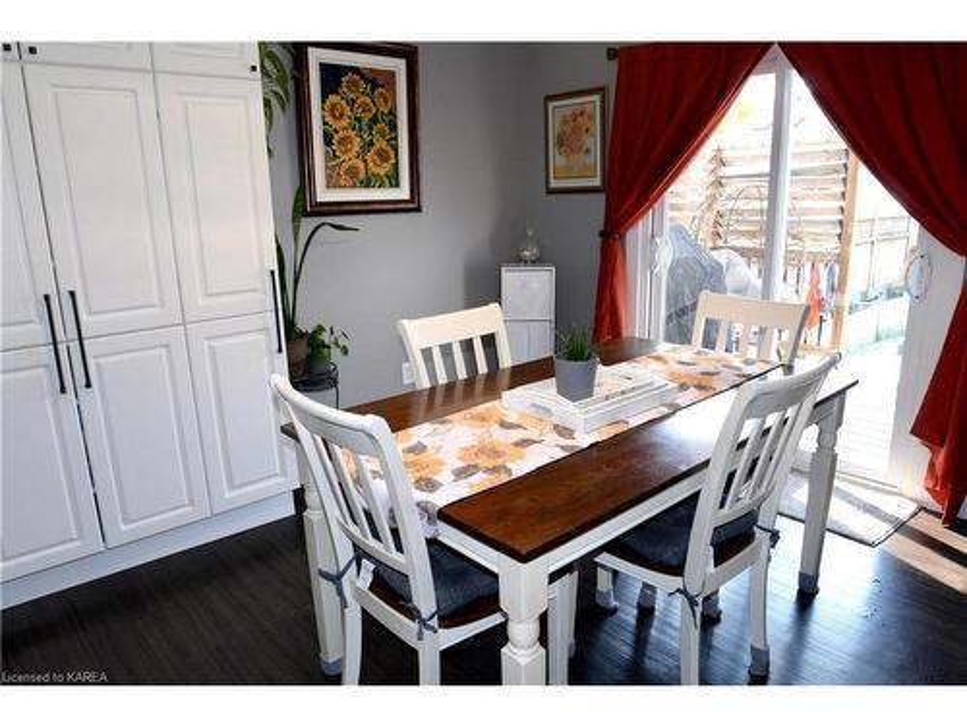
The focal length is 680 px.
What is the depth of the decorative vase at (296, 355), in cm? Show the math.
Endpoints: (296, 337), (299, 375)
Real size ~ 17.3 cm
Size in the image = sqrt((299 - 296)**2 + (375 - 337)**2) = 38 px
Distance from the camera = focal length * real size / size in the image = 680 * 17.3 / 38 = 309.6 cm
